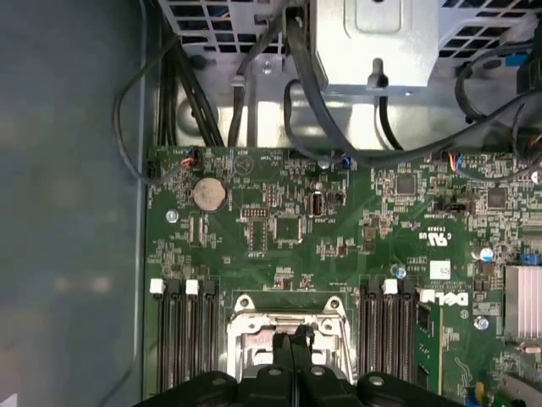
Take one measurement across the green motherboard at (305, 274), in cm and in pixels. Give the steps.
Real span ≈ 22.8 cm
Opposite edges: (146, 271), (506, 280)
Apparent span = √((506 - 146)² + (280 - 271)²) = 360 px
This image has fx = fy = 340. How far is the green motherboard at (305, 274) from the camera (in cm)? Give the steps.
Depth = focal length · real span / apparent span = 340 · 22.8 / 360 = 21.5 cm
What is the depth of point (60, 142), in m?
0.12
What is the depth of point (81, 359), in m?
0.14
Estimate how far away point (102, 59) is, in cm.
15.7
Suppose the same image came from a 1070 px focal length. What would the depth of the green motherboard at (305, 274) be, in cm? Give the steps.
Depth = focal length · real span / apparent span = 1070 · 22.8 / 360 = 67.8 cm
